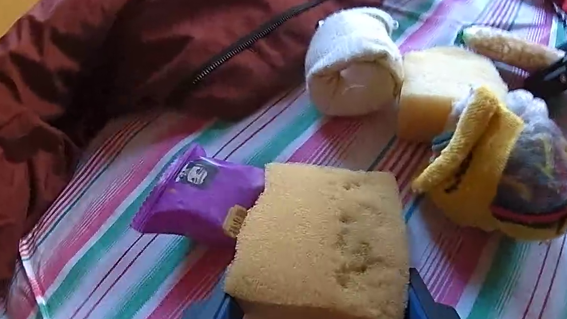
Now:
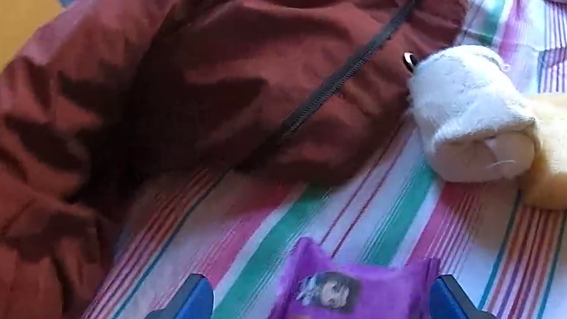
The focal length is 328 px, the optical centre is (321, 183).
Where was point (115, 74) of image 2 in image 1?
[92, 32]
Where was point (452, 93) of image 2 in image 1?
[327, 40]
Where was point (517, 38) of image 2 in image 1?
[445, 13]
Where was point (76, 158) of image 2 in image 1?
[57, 90]
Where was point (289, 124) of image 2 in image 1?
[206, 69]
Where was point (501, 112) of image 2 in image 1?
[354, 47]
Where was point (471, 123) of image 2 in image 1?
[330, 58]
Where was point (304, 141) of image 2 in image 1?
[217, 83]
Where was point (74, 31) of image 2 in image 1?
[66, 0]
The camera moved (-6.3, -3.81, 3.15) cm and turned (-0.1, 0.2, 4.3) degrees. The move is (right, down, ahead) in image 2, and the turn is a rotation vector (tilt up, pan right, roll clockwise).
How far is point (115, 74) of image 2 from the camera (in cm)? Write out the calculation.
In image 1: (92, 32)
Lens distortion: too large to triangulate
Depth by eye ≈ 13.7 cm
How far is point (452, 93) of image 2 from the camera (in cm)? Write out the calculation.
In image 1: (327, 40)
Lens distortion: too large to triangulate
Depth by eye ≈ 13.8 cm
